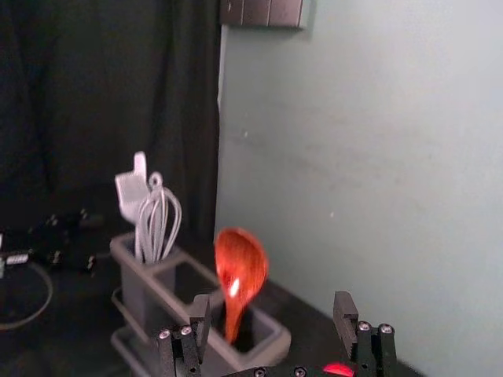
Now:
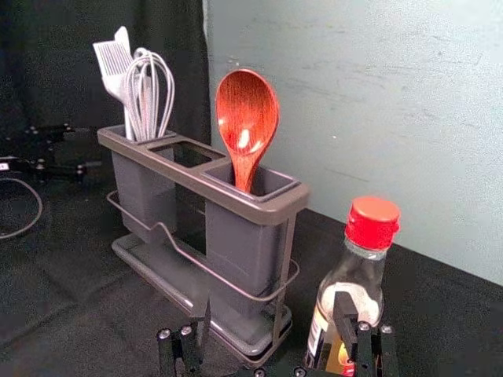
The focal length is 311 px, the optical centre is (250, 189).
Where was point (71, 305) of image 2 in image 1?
out of view
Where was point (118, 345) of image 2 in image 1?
out of view
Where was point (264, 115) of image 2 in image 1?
[255, 270]
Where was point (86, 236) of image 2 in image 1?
[88, 320]
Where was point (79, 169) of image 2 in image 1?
[90, 262]
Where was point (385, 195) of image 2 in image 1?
[378, 275]
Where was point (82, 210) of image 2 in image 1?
[88, 288]
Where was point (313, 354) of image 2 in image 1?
out of view
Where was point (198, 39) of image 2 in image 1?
[211, 108]
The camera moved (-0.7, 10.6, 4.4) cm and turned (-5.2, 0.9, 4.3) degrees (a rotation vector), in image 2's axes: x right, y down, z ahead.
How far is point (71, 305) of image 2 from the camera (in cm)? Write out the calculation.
In image 1: out of view, so can't triangulate
Depth by eye ≈ 31.9 cm
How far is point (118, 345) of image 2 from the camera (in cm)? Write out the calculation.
In image 1: out of view, so can't triangulate
Depth by eye ≈ 28.3 cm
